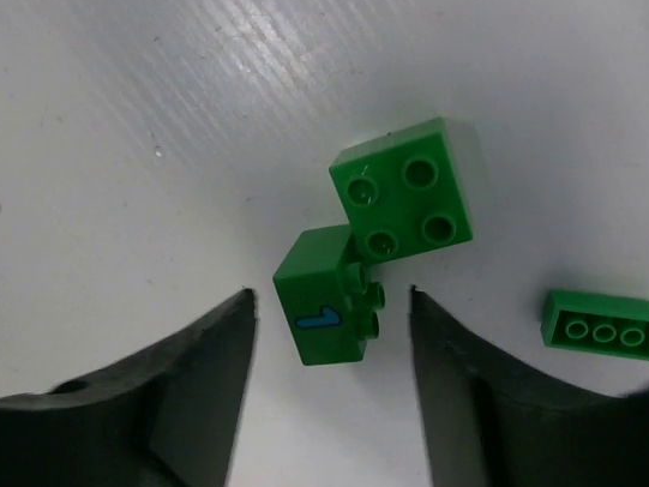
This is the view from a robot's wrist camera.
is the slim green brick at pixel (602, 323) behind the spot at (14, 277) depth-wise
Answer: No
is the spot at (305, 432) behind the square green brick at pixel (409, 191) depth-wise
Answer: Yes
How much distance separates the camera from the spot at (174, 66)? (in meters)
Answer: 0.143
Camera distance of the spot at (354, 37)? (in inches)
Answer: 5.0
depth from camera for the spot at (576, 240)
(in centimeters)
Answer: 13.6
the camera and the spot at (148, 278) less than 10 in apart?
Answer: Yes
